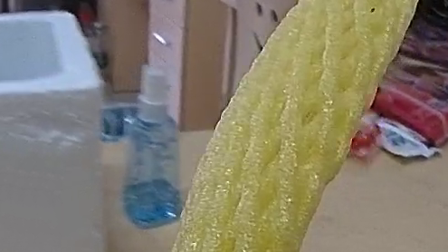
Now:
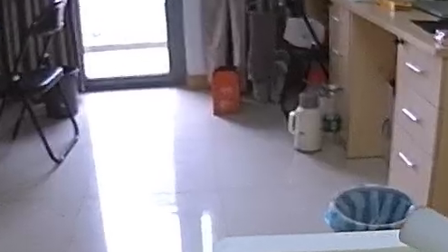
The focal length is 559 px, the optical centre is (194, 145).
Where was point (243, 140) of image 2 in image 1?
hidden
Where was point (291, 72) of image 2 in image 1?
hidden
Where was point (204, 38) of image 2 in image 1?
out of view
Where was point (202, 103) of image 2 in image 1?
out of view
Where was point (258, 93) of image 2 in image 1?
hidden
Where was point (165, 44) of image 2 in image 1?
out of view
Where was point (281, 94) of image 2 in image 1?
hidden
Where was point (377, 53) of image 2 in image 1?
out of view
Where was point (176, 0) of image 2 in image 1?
out of view
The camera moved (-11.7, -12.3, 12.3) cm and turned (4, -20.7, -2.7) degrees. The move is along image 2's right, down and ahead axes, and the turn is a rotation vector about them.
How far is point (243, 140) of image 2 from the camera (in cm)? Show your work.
In image 1: hidden, so can't triangulate
Depth by eye ≈ 277.7 cm
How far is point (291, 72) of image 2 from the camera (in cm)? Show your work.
In image 1: hidden, so can't triangulate
Depth by eye ≈ 298.1 cm
